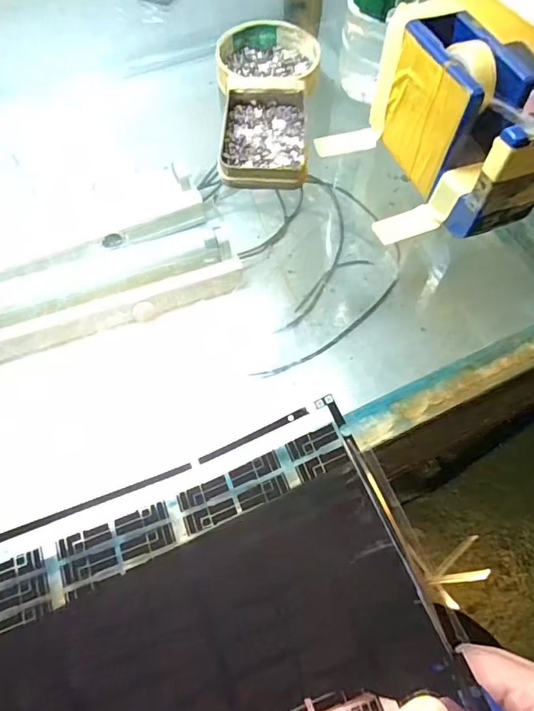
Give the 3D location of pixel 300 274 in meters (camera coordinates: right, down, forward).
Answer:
(0.036, -0.086, 0.513)

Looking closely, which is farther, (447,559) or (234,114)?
(447,559)

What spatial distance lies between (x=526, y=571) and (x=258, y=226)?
0.874m

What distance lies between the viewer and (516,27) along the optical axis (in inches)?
17.13

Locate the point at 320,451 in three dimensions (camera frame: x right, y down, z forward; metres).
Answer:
(0.026, 0.046, 0.232)

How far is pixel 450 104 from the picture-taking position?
27.9 cm

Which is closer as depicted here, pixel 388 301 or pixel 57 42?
pixel 388 301

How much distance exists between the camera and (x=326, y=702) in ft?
0.632

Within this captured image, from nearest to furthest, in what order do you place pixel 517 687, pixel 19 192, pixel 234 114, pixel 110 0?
pixel 517 687 → pixel 234 114 → pixel 110 0 → pixel 19 192

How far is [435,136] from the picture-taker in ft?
0.981

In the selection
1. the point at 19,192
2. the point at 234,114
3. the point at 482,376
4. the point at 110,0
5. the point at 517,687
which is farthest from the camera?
the point at 19,192

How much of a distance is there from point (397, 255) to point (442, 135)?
0.230 meters

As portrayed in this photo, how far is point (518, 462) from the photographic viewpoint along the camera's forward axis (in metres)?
1.036

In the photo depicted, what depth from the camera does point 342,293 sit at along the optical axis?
1.645 feet

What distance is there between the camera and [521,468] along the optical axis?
1.028 metres

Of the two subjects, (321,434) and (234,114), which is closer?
(321,434)

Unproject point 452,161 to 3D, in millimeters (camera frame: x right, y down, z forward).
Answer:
(116, -121, 301)

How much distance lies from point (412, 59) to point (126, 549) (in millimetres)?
320

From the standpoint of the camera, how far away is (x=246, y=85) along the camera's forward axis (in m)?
0.364

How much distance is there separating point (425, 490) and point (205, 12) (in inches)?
36.75

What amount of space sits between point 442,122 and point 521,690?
0.963 ft

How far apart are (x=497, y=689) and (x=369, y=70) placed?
38.7 cm

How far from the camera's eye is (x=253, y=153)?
34.8 centimetres
